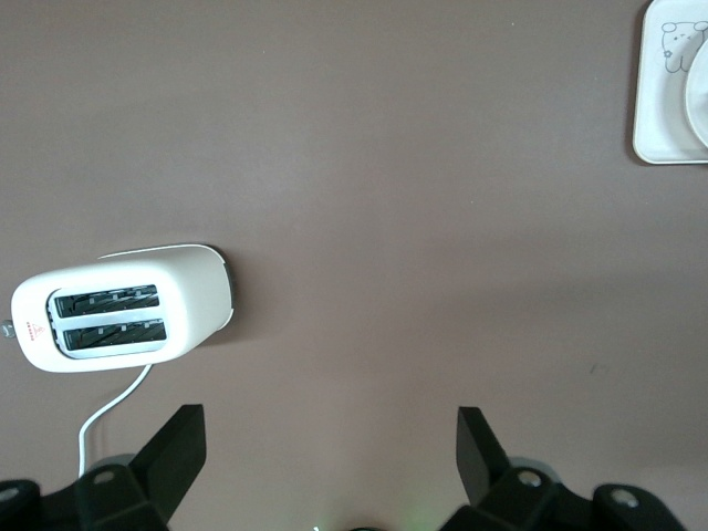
Q: How far away from the viewer does the spot at pixel column 19, row 41 sit? Answer in centimeters.
A: 61.4cm from the camera.
Q: How far away from the viewer does the spot at pixel column 206, row 482 sit? Answer in centimeters.
A: 71.3cm from the camera.
Q: How far away from the viewer does the spot at pixel column 605, row 249 sit? Answer in centimeters.
A: Looks like 62.2cm.
Q: Depth to the spot at pixel column 18, row 195, please. Answer in centimeters.
A: Around 65.0cm.
Q: what is distance between the spot at pixel column 306, row 40 and the spot at pixel column 643, row 206
Answer in centimeters.
A: ~53.3cm
Q: In three-dimensional space, how far apart are the spot at pixel column 19, row 41 and the spot at pixel column 206, row 482? Answer in centimeters.
A: Approximately 73.0cm.
